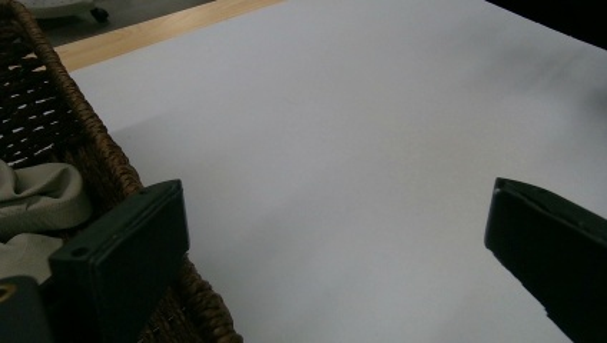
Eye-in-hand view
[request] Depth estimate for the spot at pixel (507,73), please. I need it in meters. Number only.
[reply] 0.397
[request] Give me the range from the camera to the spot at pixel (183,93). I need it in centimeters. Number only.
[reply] 33.2
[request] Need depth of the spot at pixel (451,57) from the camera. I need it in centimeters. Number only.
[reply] 41.0
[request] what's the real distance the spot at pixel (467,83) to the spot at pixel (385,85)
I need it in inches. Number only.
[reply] 4.1
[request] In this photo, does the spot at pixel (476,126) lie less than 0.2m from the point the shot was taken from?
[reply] No.
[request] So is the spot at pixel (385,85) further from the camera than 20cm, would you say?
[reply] Yes.
